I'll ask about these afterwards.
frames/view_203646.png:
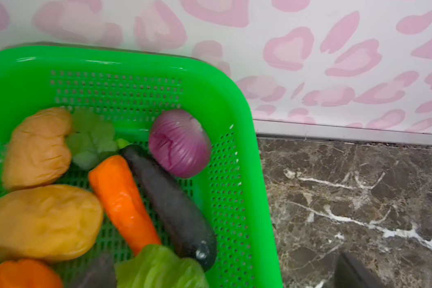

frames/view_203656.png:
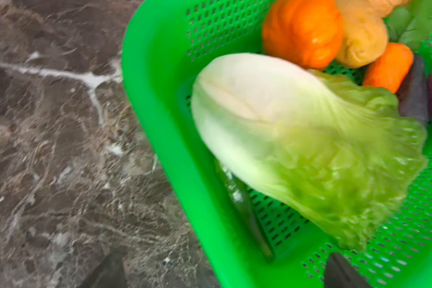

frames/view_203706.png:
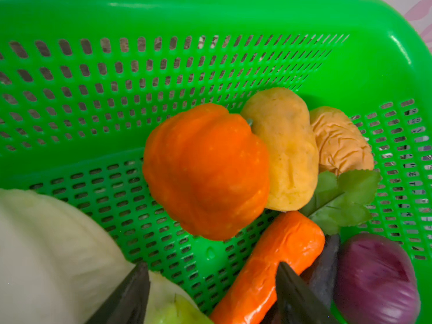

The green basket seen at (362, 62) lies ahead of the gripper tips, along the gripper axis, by 129 mm.
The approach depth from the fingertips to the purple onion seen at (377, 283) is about 33 mm.
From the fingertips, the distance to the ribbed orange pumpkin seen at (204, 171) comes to 47 mm.
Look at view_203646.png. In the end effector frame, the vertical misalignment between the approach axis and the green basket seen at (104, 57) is 7 mm up.
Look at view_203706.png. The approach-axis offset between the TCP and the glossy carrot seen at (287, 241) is 51 mm.
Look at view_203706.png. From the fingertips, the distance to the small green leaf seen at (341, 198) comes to 134 mm.
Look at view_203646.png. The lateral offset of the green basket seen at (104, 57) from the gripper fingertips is 117 mm left.
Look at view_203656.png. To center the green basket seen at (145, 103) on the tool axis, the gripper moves 49 mm left and 10 mm up.
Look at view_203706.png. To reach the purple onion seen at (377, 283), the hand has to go right.
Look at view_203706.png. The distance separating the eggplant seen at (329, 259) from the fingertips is 130 mm.
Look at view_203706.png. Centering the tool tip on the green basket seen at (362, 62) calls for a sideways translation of 138 mm right.
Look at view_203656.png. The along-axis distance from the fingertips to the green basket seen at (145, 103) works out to 104 mm.
